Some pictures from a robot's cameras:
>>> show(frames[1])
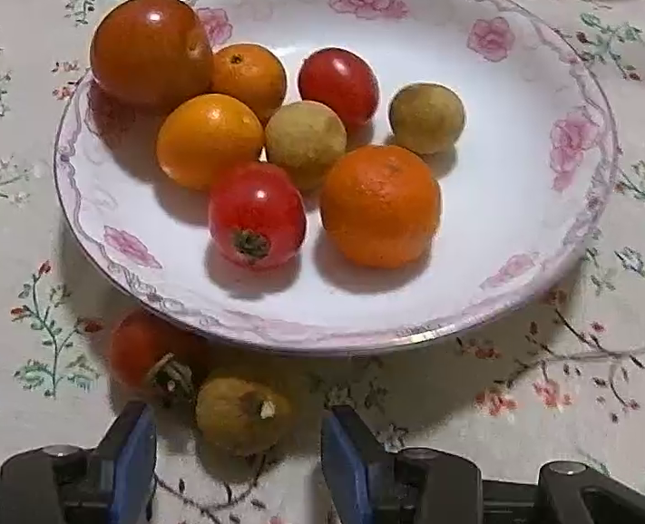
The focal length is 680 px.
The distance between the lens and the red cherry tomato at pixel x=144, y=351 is 17.3 centimetres.
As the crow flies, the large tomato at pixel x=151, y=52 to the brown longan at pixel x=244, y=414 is 11.9 centimetres.
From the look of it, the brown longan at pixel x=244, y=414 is 16.4 centimetres from the camera.
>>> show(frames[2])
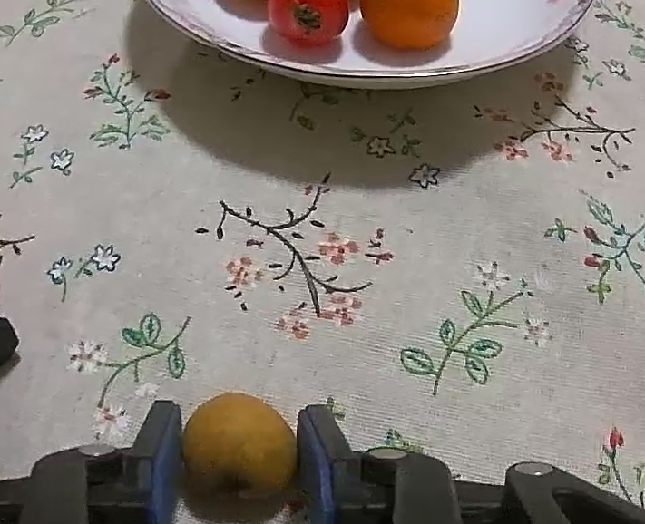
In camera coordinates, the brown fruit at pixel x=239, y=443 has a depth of 13.4 centimetres.
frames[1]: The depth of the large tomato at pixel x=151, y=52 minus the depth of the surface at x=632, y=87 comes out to -5.4 centimetres.
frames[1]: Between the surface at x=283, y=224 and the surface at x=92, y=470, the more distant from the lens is the surface at x=283, y=224.
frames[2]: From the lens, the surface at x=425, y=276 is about 19.7 centimetres away.
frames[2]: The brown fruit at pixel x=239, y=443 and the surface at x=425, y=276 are 8.4 centimetres apart.
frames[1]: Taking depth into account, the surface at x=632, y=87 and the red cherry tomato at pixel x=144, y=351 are 22.3 centimetres apart.
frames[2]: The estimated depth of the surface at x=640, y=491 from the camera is 16.1 centimetres.
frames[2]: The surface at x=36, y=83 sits 24.1 centimetres from the camera.
